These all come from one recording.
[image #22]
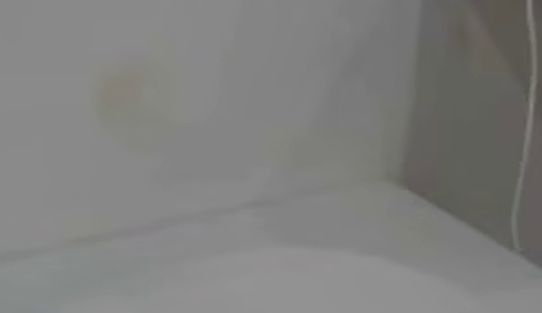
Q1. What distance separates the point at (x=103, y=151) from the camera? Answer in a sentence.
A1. The point at (x=103, y=151) sits 0.609 metres from the camera.

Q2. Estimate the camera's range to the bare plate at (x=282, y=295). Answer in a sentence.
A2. The z-distance from the camera to the bare plate at (x=282, y=295) is 0.426 metres.

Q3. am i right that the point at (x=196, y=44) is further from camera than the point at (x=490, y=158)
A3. no

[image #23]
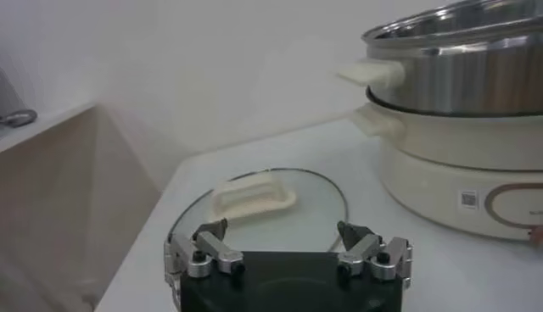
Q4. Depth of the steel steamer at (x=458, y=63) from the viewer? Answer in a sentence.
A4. The depth of the steel steamer at (x=458, y=63) is 0.231 metres.

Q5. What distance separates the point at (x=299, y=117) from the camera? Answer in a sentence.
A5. The range from the camera to the point at (x=299, y=117) is 0.714 metres.

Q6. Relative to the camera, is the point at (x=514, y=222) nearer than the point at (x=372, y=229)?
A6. yes

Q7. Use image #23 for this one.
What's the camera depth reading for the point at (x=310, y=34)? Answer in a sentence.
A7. Looking through the camera, the point at (x=310, y=34) is about 0.634 metres away.

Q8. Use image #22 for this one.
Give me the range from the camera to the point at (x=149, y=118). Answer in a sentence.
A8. Seen from the camera, the point at (x=149, y=118) lies at a depth of 0.615 metres.

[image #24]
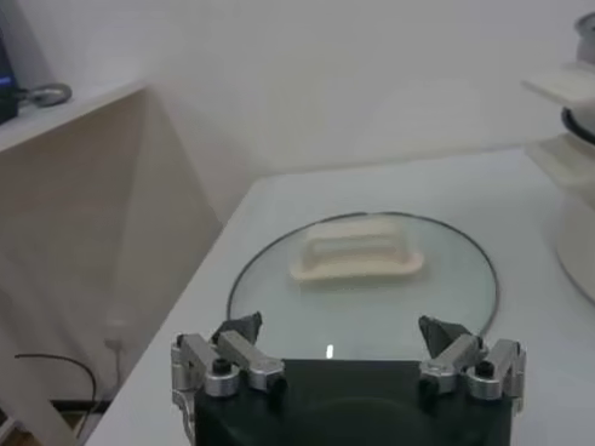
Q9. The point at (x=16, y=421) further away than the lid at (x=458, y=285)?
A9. yes

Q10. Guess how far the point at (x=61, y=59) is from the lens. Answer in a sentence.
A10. The range from the camera to the point at (x=61, y=59) is 0.740 metres.

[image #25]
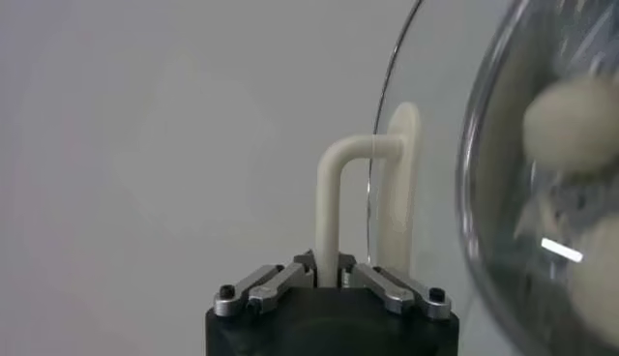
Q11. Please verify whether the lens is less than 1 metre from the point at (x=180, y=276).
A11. yes

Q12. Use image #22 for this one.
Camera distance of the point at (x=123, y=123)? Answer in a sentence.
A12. The depth of the point at (x=123, y=123) is 0.610 metres.

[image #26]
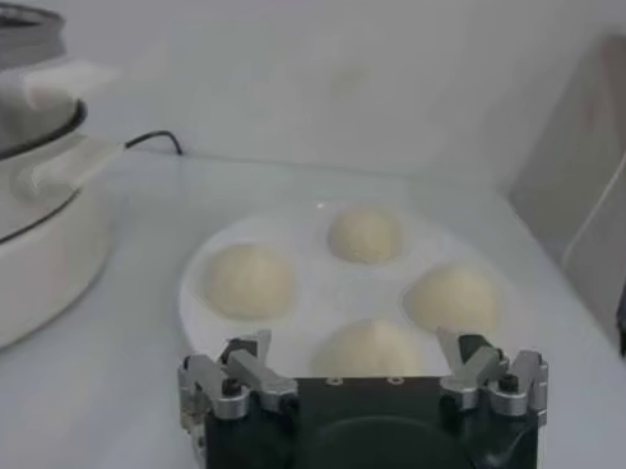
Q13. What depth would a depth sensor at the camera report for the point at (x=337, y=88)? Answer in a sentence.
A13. Looking through the camera, the point at (x=337, y=88) is about 0.632 metres away.

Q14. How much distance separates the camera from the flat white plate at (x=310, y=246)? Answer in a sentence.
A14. The camera is separated from the flat white plate at (x=310, y=246) by 0.493 metres.

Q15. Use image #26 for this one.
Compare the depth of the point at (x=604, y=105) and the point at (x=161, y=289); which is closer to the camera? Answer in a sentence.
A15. Looking at the point at (x=604, y=105) and the point at (x=161, y=289), what sits nearer the lens is the point at (x=161, y=289).

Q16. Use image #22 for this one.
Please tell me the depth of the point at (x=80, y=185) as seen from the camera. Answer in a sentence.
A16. The distance between the lens and the point at (x=80, y=185) is 0.609 metres.

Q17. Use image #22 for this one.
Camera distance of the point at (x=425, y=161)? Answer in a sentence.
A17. The point at (x=425, y=161) is at a depth of 0.713 metres.

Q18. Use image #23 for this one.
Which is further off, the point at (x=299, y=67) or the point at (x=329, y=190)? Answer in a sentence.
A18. Of the point at (x=299, y=67) and the point at (x=329, y=190), the more remote from the camera is the point at (x=299, y=67).

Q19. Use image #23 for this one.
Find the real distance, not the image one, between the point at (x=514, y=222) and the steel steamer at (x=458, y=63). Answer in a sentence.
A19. distance from the point at (x=514, y=222) to the steel steamer at (x=458, y=63) is roughly 0.169 metres

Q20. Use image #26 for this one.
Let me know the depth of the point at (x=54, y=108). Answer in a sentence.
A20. The estimated depth of the point at (x=54, y=108) from the camera is 0.341 metres.

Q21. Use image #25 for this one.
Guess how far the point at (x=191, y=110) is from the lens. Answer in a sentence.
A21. The depth of the point at (x=191, y=110) is 0.516 metres.

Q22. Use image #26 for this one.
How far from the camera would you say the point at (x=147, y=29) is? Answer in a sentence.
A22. The distance between the lens and the point at (x=147, y=29) is 0.613 metres.

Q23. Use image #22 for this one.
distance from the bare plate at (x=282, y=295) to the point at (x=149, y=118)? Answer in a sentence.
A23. The estimated distance from the point at (x=149, y=118) to the bare plate at (x=282, y=295) is 0.269 metres.

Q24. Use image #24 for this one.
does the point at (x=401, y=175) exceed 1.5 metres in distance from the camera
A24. no

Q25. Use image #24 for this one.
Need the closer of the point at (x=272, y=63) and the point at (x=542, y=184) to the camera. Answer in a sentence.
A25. Comparing the point at (x=272, y=63) and the point at (x=542, y=184), the smaller distance from the camera belongs to the point at (x=542, y=184).

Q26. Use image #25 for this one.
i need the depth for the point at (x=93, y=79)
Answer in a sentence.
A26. From where the picture was taken, the point at (x=93, y=79) is about 0.509 metres away.

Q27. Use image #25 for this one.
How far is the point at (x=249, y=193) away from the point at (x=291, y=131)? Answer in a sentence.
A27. The vector from the point at (x=249, y=193) to the point at (x=291, y=131) has a length of 0.129 metres.

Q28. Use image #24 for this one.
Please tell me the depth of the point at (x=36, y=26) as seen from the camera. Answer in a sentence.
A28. The camera sees the point at (x=36, y=26) at a depth of 0.719 metres.

